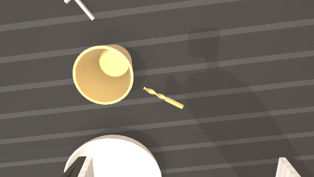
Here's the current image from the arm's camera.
To bring the fingertips to the hex key @ [83, 7], the gripper must move 11.1 centimeters to the left, 4.8 centimeters up and 27.8 centimeters forward.
Laterally, the cup @ [104, 74] lies away from the gripper tips by 8.8 centimeters to the left.
To be in line with the bowl @ [117, 157], the fingertips should slide 7.6 centimeters to the left.
